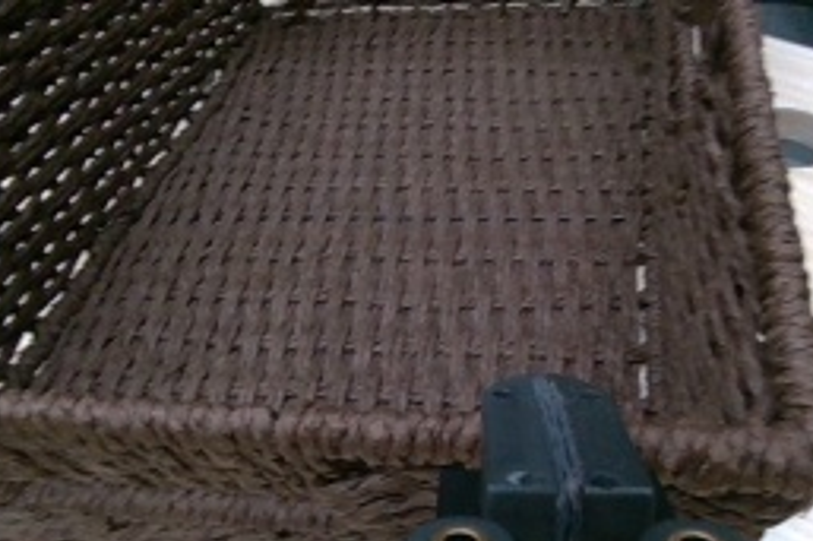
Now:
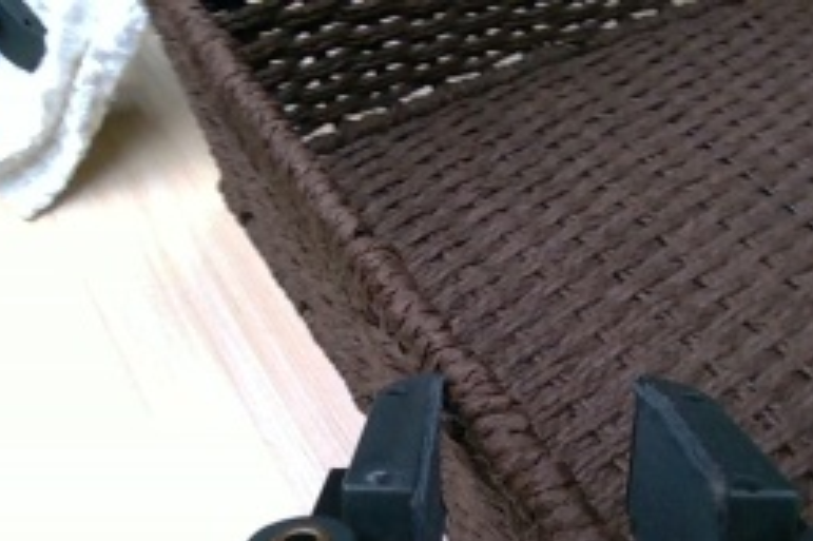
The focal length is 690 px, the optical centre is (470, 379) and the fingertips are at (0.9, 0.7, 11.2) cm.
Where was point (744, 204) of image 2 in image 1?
[375, 235]
